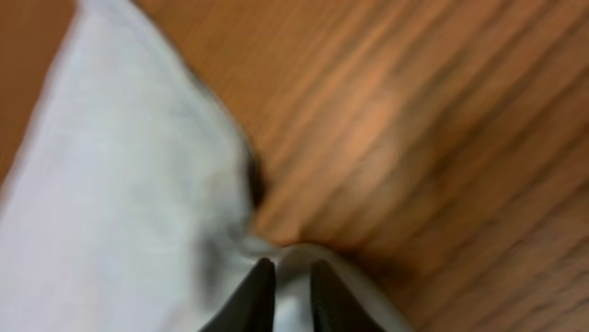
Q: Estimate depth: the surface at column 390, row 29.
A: 0.096m or so.
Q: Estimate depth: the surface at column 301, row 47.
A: 0.108m or so.
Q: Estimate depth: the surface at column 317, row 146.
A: 0.108m or so.
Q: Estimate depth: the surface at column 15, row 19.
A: 0.179m or so.
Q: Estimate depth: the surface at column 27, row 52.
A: 0.177m or so.
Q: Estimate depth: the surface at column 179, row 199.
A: 0.132m or so.
